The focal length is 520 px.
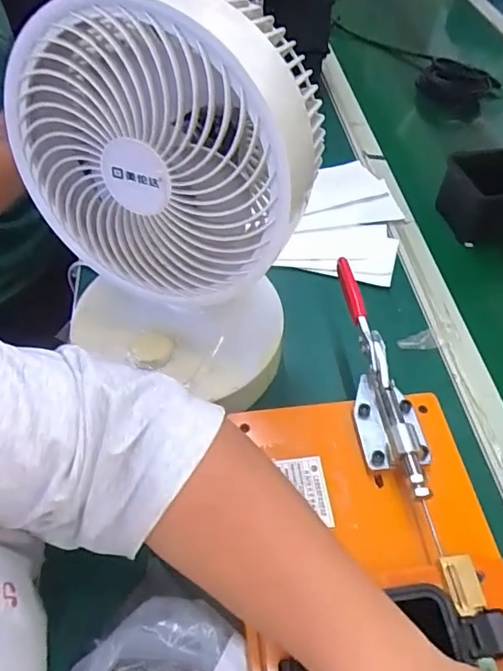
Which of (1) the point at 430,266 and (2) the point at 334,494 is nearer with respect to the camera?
(2) the point at 334,494

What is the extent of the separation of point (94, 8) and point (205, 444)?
26.7cm

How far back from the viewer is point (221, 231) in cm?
37.2

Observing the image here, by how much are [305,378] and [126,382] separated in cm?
28.3

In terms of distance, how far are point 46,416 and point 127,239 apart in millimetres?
176

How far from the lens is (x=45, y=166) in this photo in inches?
15.75

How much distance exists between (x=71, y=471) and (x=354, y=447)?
8.37 inches

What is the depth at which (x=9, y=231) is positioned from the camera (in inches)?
28.87

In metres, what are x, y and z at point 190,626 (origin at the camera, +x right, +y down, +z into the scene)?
(-0.040, 0.193, 0.352)

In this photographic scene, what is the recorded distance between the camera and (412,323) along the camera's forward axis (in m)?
0.574

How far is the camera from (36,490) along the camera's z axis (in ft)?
0.937

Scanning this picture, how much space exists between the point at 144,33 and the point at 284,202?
5.17 inches

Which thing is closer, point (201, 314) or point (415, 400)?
point (415, 400)

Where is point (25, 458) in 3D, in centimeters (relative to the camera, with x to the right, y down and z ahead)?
(-11.7, 6.3, 27.3)

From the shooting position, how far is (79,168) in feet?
1.260

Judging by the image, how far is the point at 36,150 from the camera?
1.291 ft

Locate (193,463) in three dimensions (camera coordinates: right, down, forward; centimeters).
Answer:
(-3.3, 7.2, 29.5)

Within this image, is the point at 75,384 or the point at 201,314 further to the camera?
the point at 201,314

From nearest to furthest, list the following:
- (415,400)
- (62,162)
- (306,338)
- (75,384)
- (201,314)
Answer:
(75,384)
(62,162)
(415,400)
(201,314)
(306,338)

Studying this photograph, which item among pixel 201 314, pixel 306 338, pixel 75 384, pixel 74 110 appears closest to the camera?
pixel 75 384

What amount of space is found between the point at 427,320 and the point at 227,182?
1.057ft

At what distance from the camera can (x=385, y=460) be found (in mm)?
385

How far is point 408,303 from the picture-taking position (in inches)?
23.30
